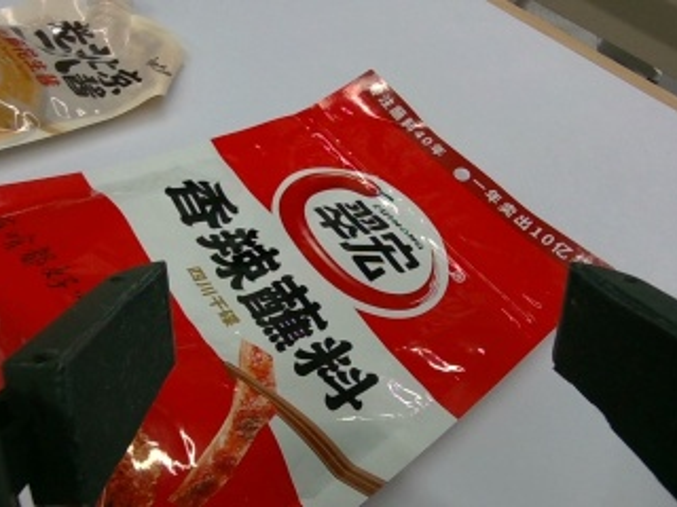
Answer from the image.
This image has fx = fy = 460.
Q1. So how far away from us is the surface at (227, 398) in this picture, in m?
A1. Roughly 0.124 metres.

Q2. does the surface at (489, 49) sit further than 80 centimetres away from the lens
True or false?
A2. false

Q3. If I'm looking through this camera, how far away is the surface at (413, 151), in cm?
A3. Its depth is about 23.1 centimetres.

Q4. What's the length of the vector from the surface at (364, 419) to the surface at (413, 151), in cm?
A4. I get 13.9 centimetres.

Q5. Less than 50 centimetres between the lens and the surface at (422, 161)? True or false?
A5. true

